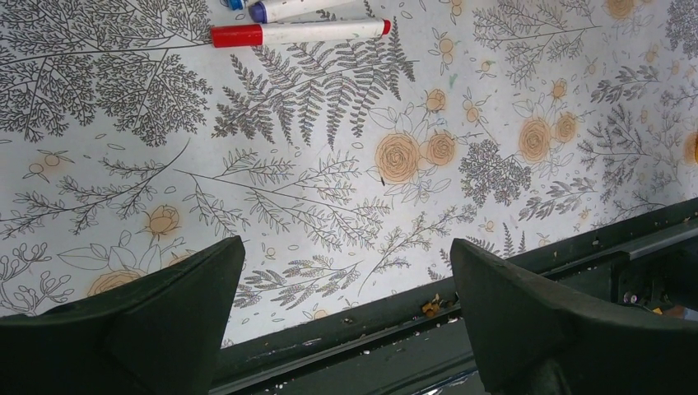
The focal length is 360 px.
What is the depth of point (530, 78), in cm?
31.9
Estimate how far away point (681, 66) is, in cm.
39.4
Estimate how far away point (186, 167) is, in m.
0.23
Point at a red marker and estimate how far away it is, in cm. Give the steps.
Location: (299, 32)
Endpoints: (212, 37), (390, 26)
Span in pixels = √((390 - 212)² + (37 - 26)²) = 178 px
Physical span ≈ 12.2 cm
Distance from the camera = focal length × physical span / span in pixels = 360 × 12.2 / 178 = 24.7 cm
